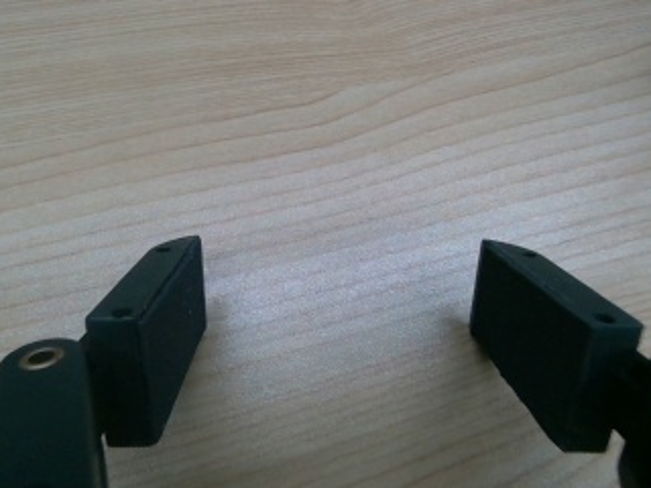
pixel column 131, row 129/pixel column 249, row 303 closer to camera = pixel column 249, row 303
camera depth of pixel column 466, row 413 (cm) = 10.4
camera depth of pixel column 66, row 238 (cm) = 11.8
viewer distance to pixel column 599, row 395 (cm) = 6.8
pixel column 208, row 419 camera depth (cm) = 9.9
